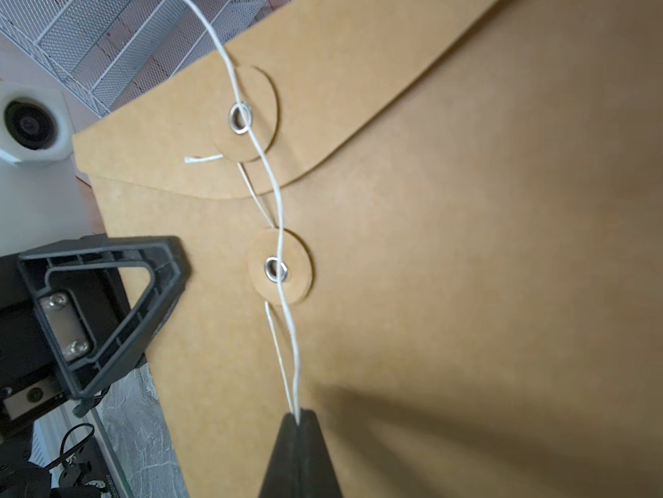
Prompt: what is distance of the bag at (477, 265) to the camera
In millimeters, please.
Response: approx. 74 mm

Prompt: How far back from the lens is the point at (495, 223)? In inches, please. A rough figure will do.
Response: approx. 3 in

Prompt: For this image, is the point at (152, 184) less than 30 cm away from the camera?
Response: yes

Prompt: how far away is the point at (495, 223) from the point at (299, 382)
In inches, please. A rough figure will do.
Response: approx. 3 in

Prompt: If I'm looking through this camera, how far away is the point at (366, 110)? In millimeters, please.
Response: approx. 76 mm

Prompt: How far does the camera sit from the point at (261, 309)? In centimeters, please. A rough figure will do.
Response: approx. 11 cm

